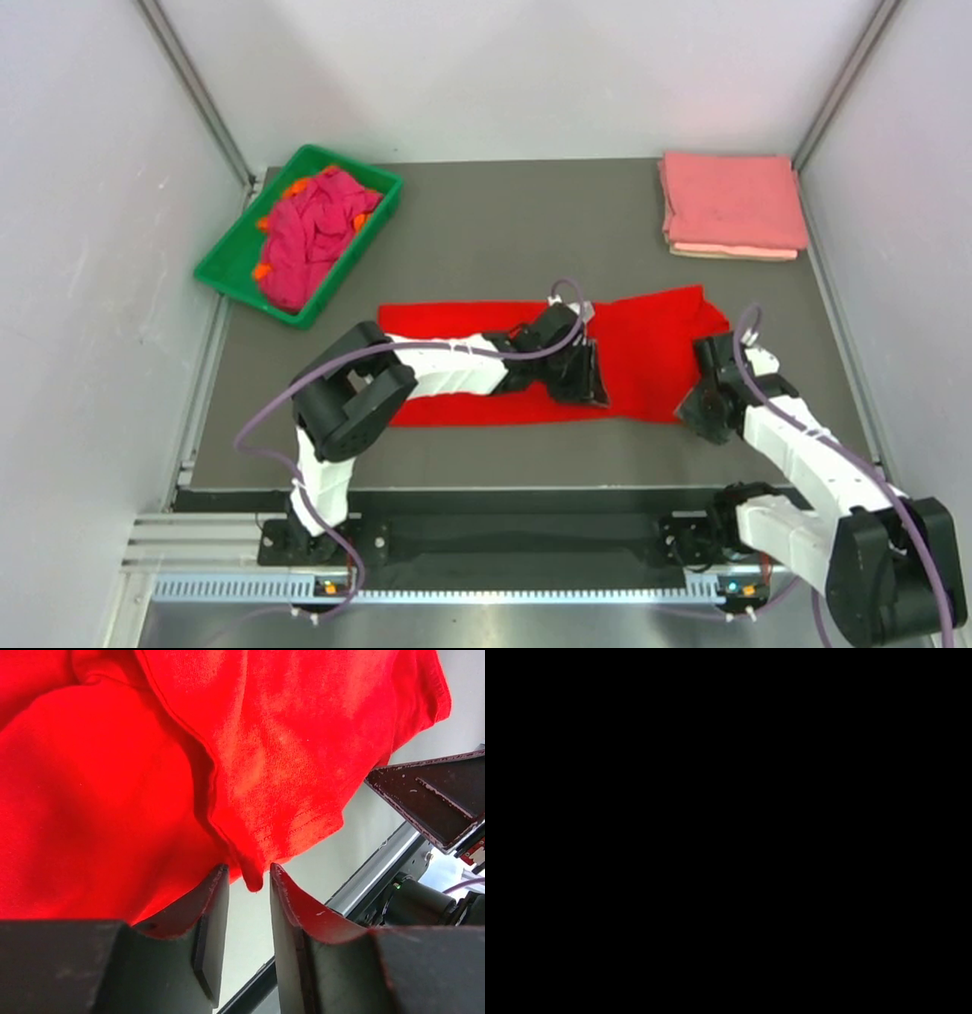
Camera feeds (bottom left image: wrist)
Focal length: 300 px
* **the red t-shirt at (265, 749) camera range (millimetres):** 142
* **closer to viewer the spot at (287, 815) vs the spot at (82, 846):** spot at (82, 846)
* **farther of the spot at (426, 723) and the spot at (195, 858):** spot at (426, 723)
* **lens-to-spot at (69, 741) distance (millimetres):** 97
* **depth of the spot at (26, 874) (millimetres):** 102
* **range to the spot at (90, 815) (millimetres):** 108
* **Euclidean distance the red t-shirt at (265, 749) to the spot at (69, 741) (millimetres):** 82
